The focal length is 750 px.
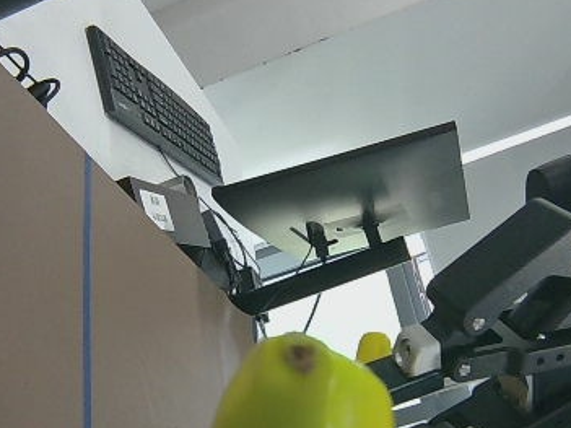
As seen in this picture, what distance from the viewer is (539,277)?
0.858 ft

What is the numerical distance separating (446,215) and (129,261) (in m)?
0.652

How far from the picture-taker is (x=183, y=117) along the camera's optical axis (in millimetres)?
1377

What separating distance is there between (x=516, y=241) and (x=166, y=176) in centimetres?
102.1

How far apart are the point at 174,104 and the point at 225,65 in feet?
3.560

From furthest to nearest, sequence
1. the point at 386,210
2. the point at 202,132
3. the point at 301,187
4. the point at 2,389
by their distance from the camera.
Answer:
the point at 202,132, the point at 386,210, the point at 301,187, the point at 2,389

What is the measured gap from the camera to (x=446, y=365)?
26.3cm

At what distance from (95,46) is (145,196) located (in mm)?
295

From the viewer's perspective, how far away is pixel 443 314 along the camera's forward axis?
0.264m

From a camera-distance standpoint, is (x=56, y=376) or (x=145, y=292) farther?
(x=145, y=292)

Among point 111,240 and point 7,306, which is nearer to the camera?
point 7,306

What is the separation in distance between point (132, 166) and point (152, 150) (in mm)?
103

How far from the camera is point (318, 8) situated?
7.785 ft

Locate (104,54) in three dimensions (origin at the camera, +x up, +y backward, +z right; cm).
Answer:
(23.1, -112.0, -26.2)

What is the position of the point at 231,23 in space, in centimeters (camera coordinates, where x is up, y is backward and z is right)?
(60.2, -245.0, -17.0)

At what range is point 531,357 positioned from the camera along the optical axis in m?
0.270

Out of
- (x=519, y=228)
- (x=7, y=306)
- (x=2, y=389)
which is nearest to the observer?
(x=519, y=228)

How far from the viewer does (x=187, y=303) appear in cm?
85.2

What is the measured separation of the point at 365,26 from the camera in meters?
2.317

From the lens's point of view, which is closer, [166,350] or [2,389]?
[2,389]

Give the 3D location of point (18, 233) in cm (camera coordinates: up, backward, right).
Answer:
(-1.5, -57.5, -20.2)

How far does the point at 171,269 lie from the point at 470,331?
2.021ft

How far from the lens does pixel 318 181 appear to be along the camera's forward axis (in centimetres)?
99.1
